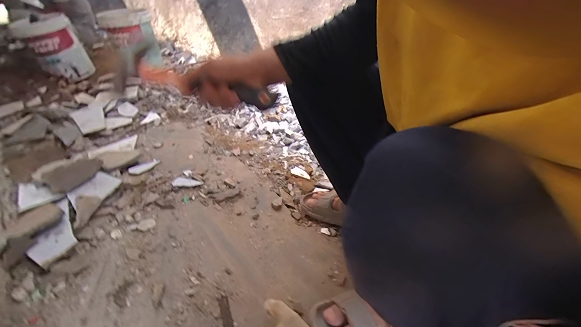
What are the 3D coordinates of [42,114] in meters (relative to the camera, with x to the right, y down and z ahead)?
(-1.087, -0.213, 1.083)

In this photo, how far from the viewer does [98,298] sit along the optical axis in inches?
19.56

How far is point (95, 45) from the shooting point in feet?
6.511

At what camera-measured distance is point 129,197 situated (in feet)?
2.272

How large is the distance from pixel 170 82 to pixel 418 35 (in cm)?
176.9

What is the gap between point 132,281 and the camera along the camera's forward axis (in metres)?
0.525

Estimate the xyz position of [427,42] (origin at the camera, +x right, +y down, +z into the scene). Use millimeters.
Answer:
(117, -103, 211)

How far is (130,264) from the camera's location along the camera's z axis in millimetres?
558

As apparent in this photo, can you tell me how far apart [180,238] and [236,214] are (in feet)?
0.480

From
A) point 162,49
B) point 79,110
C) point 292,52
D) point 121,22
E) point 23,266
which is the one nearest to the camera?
point 292,52

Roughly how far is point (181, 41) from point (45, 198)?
1.858 m

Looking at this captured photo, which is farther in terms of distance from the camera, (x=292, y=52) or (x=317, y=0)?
(x=317, y=0)

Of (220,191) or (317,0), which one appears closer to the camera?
(220,191)

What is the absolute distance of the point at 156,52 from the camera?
1.945 metres

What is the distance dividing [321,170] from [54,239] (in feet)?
2.375

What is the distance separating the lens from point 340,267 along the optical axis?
0.555 metres

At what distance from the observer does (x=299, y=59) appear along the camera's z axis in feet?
1.409

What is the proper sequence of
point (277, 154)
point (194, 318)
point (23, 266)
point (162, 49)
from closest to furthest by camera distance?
point (194, 318)
point (23, 266)
point (277, 154)
point (162, 49)

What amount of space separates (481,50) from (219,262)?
0.578 m

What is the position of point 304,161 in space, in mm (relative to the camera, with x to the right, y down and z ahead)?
(51, -9, 885)

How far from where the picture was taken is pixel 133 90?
4.227 ft

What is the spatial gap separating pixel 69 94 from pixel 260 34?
1226 mm
